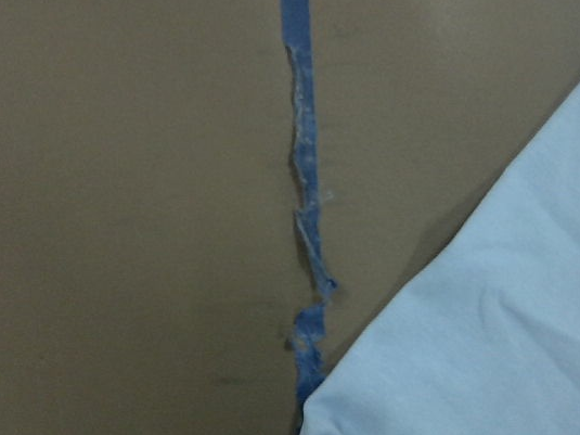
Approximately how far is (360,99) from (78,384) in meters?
0.127

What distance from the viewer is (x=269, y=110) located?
0.557ft

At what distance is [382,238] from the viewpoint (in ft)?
0.557

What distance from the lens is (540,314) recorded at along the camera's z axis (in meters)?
0.173

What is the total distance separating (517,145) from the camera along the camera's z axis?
0.181m

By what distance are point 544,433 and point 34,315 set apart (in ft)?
0.551

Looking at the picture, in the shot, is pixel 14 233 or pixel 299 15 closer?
pixel 14 233

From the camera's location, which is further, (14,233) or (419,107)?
(419,107)

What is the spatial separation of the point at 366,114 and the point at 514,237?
0.068 metres

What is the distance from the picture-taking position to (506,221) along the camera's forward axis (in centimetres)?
17.6

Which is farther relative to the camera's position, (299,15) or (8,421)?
(299,15)

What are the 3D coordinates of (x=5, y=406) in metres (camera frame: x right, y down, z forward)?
(-0.082, 0.054, 0.149)

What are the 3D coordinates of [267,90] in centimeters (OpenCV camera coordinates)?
(-0.8, -4.3, 17.1)

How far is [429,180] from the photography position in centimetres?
17.4

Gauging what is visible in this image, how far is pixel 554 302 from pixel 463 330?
0.118ft

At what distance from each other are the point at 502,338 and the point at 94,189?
0.143m

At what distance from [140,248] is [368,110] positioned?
8.9cm

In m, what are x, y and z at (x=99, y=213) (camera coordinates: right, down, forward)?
(-0.059, -0.001, 0.159)

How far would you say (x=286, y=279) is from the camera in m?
0.164

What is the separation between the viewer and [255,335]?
0.527ft

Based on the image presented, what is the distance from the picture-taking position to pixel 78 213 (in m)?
0.158
